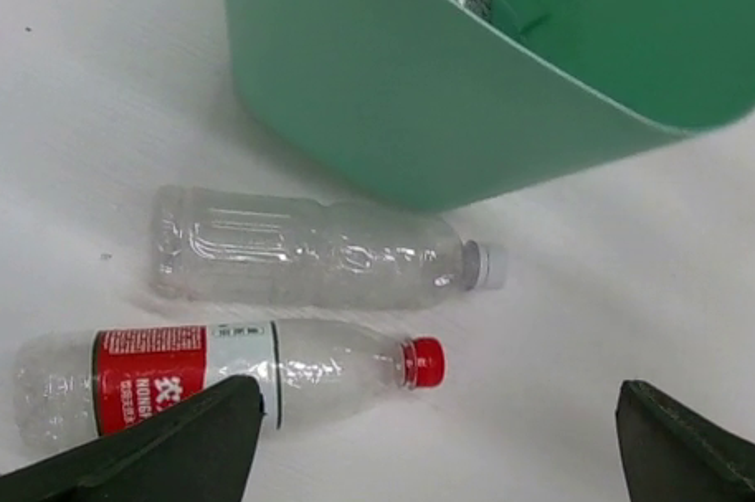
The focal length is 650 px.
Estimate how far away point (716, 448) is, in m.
0.098
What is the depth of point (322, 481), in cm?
41.7
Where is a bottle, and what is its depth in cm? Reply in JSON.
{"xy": [86, 387], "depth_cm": 31.8}
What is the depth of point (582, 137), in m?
0.222
